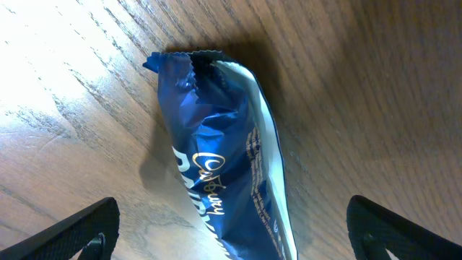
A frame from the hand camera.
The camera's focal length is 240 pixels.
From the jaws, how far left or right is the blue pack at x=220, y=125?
I need to move sideways to line up with the blue pack, and the move is 0.2 cm to the left.
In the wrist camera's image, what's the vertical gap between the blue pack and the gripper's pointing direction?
On the wrist cam picture, the blue pack is away from where the fingers aim, vertically, by 4.5 cm up.
